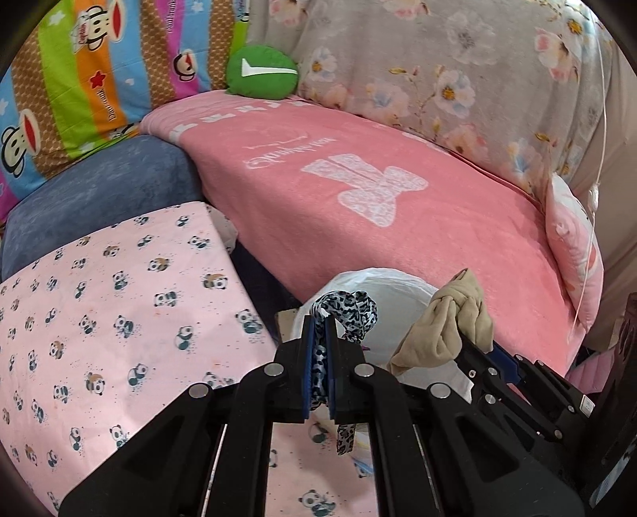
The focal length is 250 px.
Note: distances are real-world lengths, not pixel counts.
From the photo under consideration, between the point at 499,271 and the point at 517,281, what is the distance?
0.165ft

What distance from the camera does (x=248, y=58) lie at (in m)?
0.82

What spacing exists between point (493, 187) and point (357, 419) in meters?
0.84

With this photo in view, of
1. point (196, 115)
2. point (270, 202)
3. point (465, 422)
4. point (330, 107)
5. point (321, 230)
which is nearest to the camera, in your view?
point (465, 422)

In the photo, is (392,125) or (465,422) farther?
(392,125)

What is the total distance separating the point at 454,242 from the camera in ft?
1.32

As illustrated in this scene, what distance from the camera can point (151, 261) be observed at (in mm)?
314

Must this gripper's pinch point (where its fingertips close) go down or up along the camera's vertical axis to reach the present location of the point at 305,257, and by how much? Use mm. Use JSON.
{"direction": "up", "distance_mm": 35}

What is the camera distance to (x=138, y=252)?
0.32 meters

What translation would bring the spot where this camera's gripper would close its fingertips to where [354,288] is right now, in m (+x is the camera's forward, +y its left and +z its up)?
(0.198, -0.048, -0.007)

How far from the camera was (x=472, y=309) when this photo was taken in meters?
0.14

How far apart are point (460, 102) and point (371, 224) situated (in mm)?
678

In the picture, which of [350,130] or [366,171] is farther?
[350,130]

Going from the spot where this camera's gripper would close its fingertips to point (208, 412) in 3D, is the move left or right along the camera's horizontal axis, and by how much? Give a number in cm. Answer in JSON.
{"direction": "left", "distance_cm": 3.2}

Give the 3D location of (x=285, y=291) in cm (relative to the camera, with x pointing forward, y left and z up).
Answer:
(59.6, 8.4, -8.1)

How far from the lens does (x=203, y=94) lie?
2.708ft

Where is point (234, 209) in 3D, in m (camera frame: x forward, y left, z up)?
(0.557, 0.203, 0.116)

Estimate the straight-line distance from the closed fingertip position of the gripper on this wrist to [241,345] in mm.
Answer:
171

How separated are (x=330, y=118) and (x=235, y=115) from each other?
0.35 meters

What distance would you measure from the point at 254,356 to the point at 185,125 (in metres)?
0.74

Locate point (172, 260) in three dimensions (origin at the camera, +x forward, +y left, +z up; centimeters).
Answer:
(32.4, 22.2, -0.3)

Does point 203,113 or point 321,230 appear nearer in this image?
point 321,230

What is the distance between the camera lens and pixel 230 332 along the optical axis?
269 mm

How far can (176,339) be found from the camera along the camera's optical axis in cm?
24.5

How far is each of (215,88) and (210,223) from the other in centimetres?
93.2

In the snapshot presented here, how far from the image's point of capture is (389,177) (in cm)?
51.9

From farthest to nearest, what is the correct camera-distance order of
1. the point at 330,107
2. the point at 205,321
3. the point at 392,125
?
1. the point at 330,107
2. the point at 392,125
3. the point at 205,321
